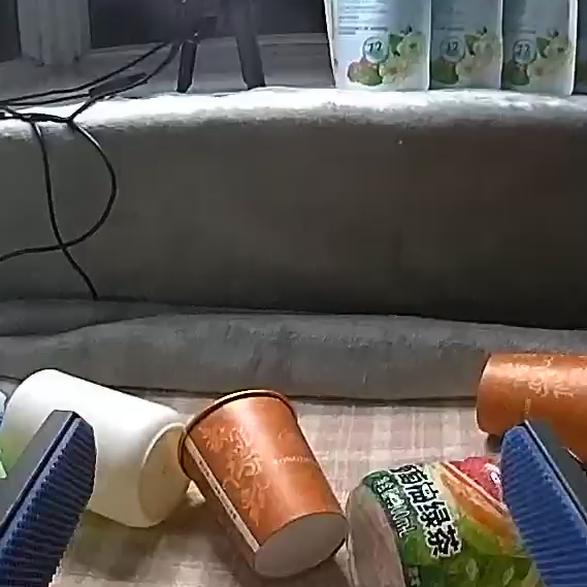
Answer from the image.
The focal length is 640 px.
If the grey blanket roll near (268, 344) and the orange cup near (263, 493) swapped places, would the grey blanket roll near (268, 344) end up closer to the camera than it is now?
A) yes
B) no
A)
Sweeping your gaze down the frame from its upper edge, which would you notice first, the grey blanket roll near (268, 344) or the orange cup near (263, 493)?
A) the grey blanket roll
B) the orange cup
A)
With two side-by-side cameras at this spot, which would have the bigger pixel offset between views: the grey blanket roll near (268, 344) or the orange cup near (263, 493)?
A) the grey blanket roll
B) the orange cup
B)
